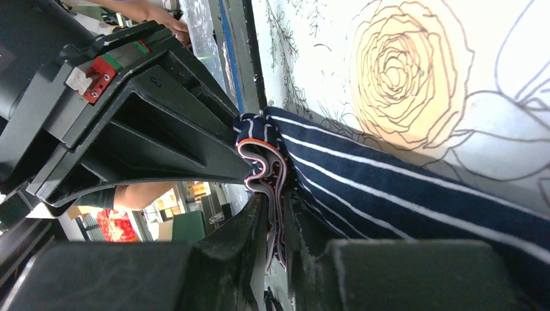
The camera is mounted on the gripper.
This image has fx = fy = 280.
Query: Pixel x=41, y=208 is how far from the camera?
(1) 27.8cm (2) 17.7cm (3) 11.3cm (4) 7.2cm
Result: 2
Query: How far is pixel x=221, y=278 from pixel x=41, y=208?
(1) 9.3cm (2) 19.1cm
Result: 2
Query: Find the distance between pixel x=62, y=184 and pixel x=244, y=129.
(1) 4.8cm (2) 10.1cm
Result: 2
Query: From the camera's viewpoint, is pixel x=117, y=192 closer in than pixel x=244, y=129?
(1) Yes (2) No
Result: 2
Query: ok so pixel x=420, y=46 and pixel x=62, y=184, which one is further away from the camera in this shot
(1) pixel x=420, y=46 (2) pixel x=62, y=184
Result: 2
